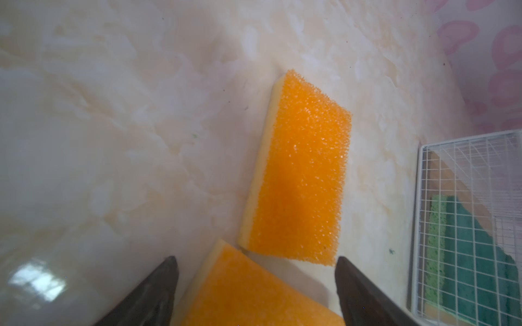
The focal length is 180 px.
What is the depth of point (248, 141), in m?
0.127
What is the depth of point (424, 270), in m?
0.201
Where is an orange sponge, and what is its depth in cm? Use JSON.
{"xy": [234, 293], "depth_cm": 9.3}
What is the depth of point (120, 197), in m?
0.090
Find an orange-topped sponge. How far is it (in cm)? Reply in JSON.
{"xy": [292, 211], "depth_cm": 11.7}
